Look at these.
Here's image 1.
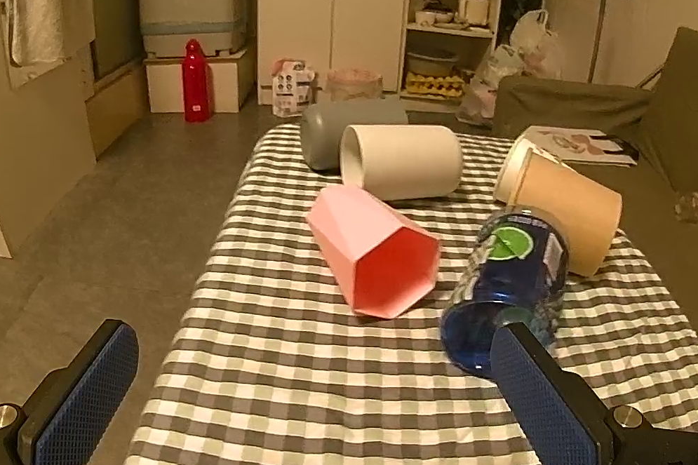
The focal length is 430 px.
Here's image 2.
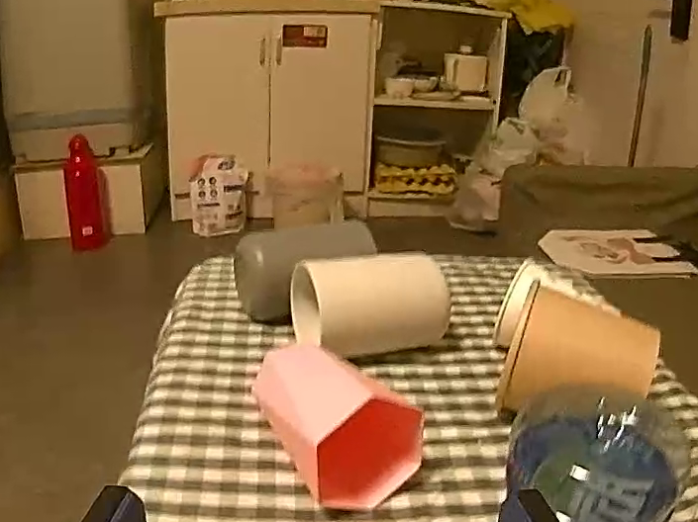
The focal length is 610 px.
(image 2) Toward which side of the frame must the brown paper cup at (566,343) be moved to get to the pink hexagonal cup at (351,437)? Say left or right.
left
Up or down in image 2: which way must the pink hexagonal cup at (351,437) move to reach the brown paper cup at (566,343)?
up
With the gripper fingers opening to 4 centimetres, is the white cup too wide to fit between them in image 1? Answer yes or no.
yes
